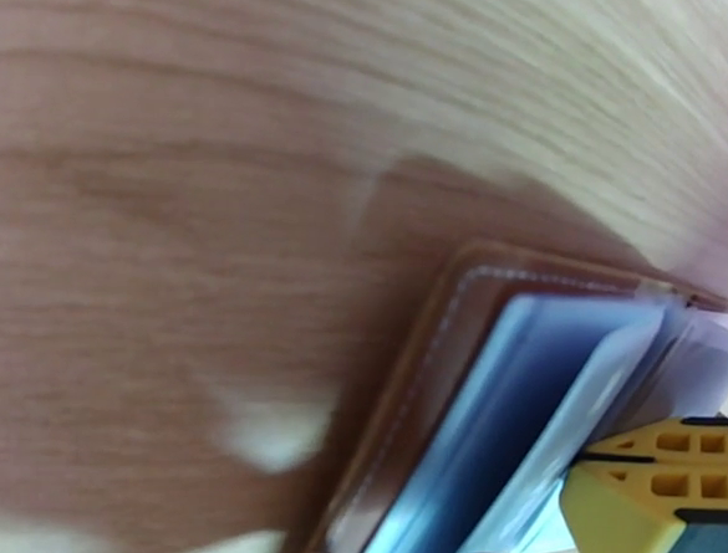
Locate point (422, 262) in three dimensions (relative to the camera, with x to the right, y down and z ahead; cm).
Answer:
(0.8, -0.2, 7.6)

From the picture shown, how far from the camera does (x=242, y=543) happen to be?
0.092m

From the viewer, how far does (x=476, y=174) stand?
72 millimetres

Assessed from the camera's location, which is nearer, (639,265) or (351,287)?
(351,287)

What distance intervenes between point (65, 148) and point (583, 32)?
0.070 meters

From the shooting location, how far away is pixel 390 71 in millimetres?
58

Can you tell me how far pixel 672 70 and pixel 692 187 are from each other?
3.4 cm

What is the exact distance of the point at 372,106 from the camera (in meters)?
0.060

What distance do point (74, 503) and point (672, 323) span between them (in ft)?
0.434

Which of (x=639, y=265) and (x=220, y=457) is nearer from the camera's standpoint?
(x=220, y=457)

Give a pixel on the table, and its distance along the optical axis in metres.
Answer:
(141, 116), 0.048 metres

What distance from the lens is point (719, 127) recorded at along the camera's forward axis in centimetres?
9.6

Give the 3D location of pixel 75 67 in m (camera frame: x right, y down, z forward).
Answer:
(-0.029, -0.021, 0.042)

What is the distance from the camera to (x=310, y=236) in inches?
2.57

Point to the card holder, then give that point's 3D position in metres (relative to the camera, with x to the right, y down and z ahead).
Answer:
(421, 358), at (0.009, 0.013, 0.083)

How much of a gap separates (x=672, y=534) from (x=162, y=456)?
103 millimetres

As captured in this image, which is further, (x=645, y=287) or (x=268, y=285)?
(x=645, y=287)

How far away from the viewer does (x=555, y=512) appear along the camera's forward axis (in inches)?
5.44

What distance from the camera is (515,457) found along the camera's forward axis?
102 millimetres
